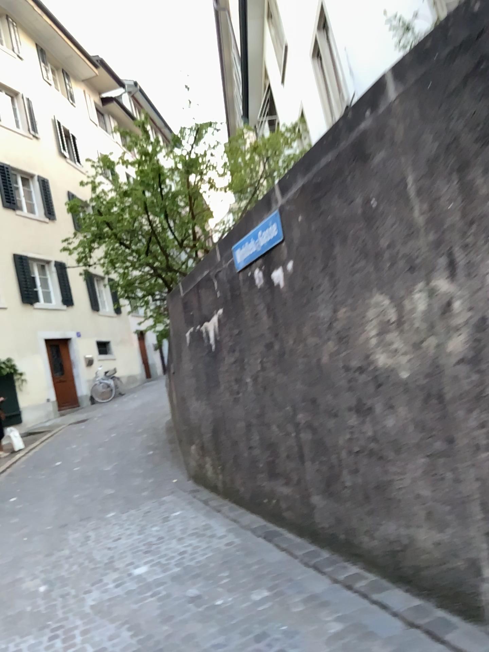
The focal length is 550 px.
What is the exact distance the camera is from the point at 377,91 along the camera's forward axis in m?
2.62

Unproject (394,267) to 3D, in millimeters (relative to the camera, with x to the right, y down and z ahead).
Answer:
(718, -244, 2592)

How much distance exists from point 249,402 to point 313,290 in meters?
1.36

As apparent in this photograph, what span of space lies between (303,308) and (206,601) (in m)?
1.80

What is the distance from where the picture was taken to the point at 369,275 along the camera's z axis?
278 cm

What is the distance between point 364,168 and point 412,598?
2.09 meters

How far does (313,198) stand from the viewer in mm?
3191

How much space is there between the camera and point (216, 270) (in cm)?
473

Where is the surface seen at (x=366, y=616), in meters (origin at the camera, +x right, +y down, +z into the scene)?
(0.58, 1.39, 2.56)

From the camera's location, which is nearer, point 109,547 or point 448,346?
point 448,346

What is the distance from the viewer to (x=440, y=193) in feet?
7.47

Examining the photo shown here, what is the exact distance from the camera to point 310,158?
10.5ft

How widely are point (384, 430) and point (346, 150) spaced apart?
57.6 inches

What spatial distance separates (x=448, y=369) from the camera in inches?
91.0

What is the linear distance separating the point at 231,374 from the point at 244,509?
1.13 m

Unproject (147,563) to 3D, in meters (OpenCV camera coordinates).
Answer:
(-0.69, 1.75, 3.92)

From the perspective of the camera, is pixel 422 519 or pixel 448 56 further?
pixel 422 519

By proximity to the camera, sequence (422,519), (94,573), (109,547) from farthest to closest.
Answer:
(109,547) > (94,573) > (422,519)

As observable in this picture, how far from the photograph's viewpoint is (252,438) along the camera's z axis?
4.31 meters

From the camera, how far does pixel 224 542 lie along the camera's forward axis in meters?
3.94

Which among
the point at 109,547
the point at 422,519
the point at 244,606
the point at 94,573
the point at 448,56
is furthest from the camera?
the point at 109,547

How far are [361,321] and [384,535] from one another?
3.62ft
